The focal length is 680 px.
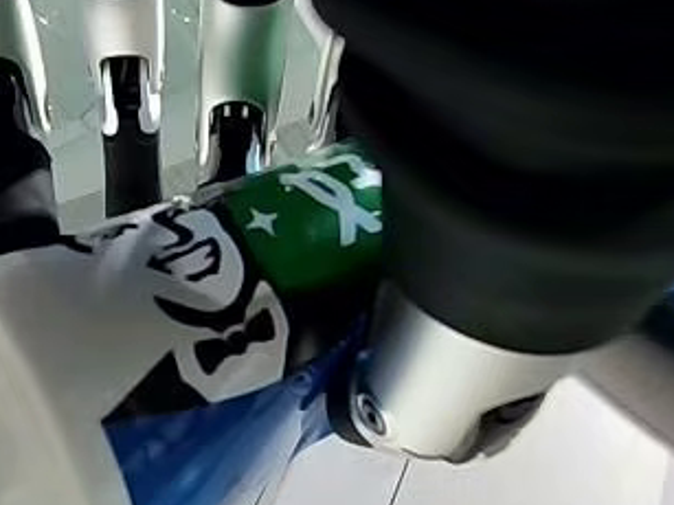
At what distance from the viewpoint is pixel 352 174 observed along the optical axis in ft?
0.337

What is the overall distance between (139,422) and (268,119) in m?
0.098

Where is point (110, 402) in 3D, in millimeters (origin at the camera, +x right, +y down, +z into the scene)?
(-27, 18, 77)

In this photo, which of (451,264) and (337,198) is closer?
(451,264)

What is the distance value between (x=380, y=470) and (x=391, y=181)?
3.153ft

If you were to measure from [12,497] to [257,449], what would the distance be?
0.031 meters

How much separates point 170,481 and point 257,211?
3.9cm

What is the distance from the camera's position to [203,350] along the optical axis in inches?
3.42

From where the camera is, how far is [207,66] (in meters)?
0.151

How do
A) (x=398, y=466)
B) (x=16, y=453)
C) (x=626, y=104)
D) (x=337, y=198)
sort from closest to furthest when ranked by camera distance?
(x=626, y=104) < (x=16, y=453) < (x=337, y=198) < (x=398, y=466)

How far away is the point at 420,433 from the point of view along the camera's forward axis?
0.293 feet

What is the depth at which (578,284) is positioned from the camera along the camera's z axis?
2.57 inches

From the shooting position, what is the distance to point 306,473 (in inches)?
32.86

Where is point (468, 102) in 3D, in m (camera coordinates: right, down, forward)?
(0.010, -0.012, 0.059)

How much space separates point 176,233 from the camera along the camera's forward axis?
92 millimetres

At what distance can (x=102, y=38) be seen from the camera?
15.2 cm

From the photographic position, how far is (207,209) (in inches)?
3.75

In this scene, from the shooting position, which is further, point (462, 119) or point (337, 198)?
point (337, 198)

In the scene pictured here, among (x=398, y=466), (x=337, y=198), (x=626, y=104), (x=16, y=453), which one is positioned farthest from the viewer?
(x=398, y=466)

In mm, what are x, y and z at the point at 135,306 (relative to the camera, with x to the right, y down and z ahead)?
(-26, 7, 84)

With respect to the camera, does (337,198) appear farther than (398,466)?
No

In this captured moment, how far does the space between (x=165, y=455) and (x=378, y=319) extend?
0.102 ft
